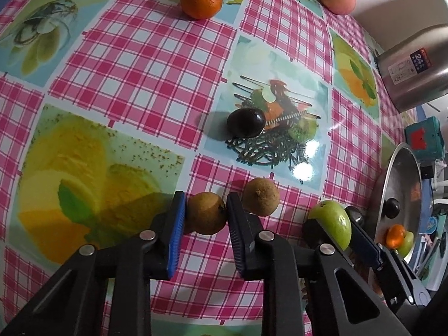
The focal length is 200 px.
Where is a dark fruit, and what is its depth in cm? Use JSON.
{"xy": [245, 122], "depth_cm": 13.1}
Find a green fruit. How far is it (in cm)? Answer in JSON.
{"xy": [329, 213], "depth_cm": 12.4}
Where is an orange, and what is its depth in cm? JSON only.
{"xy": [201, 0], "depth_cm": 13.6}
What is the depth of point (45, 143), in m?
0.11
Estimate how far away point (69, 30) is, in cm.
12.8
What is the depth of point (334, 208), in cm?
12.5
